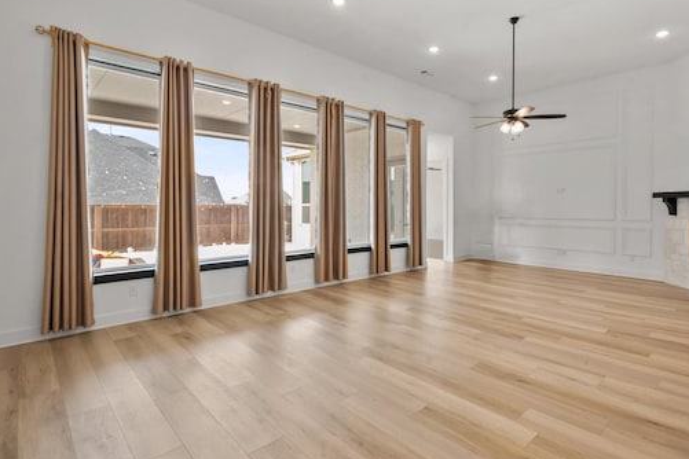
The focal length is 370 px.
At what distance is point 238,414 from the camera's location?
7.19ft

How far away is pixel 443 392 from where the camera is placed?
2348mm

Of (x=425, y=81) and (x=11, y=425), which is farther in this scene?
(x=425, y=81)

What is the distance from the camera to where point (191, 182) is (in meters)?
4.13

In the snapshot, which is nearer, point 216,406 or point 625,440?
point 625,440

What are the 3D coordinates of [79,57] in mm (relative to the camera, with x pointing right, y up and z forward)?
(-2374, 1565, 3433)

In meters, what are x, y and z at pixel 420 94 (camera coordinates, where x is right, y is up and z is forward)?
(1.44, 2.55, 6.73)

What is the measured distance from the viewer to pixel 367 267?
609 cm

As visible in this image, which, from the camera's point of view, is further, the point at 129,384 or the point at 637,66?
the point at 637,66

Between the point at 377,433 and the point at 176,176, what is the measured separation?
10.6 ft

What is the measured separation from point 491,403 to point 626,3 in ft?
14.4

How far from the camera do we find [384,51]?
525 centimetres

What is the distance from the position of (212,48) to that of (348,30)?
1.68 meters

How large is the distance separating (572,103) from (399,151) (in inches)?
129

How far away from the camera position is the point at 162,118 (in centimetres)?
391

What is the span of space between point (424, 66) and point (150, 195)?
4391 mm

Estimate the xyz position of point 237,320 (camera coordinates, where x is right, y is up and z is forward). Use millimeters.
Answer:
(-1070, -915, 3929)

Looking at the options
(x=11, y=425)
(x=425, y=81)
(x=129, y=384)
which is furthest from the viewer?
(x=425, y=81)

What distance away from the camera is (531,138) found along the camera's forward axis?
6941 mm

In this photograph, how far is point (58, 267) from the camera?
3.40 m

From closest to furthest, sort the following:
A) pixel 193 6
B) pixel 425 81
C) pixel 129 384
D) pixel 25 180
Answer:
1. pixel 129 384
2. pixel 25 180
3. pixel 193 6
4. pixel 425 81

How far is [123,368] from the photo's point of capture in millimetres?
2841

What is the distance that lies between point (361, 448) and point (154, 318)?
2952 mm
